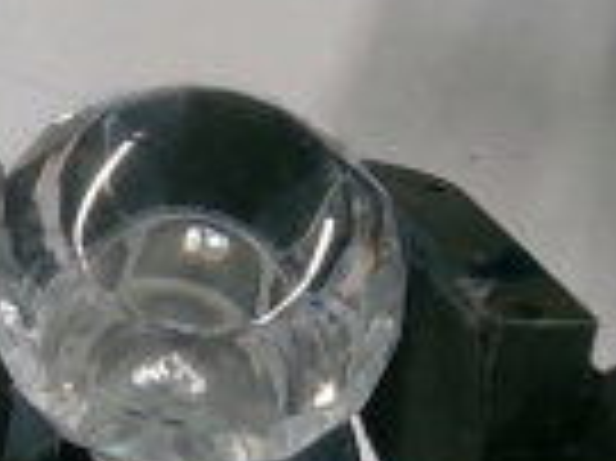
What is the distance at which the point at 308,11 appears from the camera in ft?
1.030

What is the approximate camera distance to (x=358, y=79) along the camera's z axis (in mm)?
300

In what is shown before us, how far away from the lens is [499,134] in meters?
0.295

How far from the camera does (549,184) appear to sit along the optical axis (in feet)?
0.941

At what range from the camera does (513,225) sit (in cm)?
27.6

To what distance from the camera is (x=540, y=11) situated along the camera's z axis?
32.8cm

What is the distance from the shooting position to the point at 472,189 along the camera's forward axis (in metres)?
0.282

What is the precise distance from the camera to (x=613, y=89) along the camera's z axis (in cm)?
31.2
